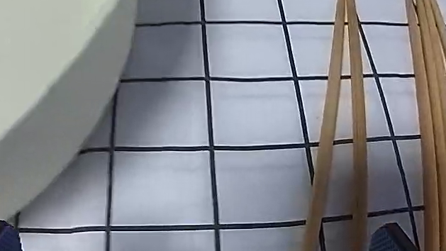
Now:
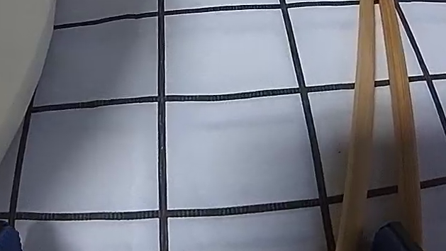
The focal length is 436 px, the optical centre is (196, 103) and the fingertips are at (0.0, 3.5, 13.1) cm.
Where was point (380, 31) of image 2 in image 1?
[347, 43]
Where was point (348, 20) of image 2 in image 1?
[326, 34]
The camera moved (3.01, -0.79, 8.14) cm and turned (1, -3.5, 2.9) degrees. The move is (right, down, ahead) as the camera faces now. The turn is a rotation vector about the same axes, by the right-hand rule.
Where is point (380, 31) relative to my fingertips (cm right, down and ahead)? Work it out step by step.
Match in image 1: (347, 43)
Lens distortion: too large to triangulate
Depth by eye ≈ 15.2 cm
Right of the camera ≈ 6.9 cm
Down from the camera ≈ -2.7 cm
From the fingertips = (right, down, depth) - fingertips = (6.9, -2.7, 15.2) - (0.0, 3.5, 13.1) = (6.9, -6.2, 2.1) cm
Between the fingers? no
